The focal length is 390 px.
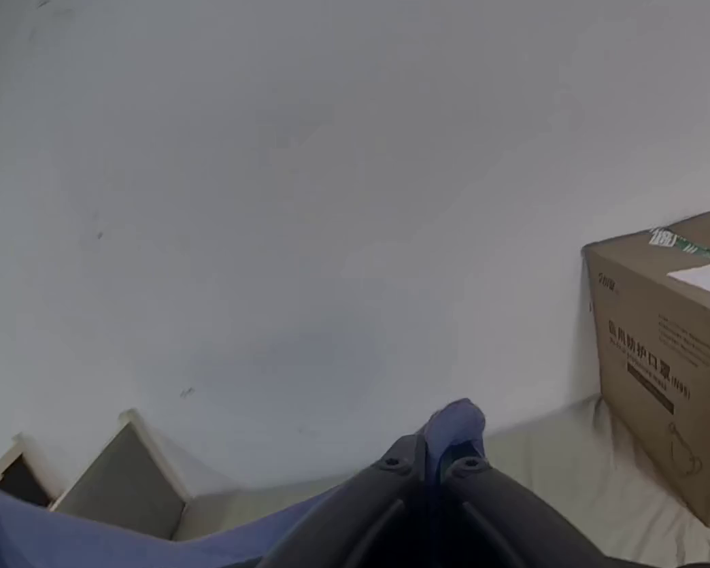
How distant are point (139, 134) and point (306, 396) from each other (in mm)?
889

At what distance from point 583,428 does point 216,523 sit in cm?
119.1

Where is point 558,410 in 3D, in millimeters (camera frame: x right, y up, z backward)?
(620, -404, -1050)

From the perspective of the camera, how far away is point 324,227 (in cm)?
97.4

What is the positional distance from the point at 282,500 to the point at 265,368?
1.450 ft

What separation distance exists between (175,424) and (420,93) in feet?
4.099

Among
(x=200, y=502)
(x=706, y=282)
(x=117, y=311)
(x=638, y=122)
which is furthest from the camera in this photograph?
(x=200, y=502)

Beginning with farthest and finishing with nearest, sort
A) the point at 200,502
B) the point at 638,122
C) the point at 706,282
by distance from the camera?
the point at 200,502 > the point at 638,122 > the point at 706,282

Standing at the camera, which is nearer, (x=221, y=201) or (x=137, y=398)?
(x=221, y=201)

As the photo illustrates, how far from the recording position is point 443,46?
82.4 cm

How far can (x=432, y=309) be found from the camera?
100.2 centimetres

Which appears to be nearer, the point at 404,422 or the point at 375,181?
the point at 375,181

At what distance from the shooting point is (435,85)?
854mm

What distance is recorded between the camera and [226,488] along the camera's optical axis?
1.237 metres

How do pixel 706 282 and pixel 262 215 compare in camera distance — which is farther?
pixel 262 215

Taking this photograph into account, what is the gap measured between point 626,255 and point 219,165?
3.467 feet

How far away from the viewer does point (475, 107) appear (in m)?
0.857

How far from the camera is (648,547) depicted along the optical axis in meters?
0.508

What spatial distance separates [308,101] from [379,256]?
17.02 inches

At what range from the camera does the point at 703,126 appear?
769 mm

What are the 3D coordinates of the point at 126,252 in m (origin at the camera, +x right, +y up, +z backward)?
(-0.692, 0.091, -1.049)

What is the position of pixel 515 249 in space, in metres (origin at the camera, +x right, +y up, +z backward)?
(0.412, 0.089, -0.940)

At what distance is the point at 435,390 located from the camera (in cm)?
106.3
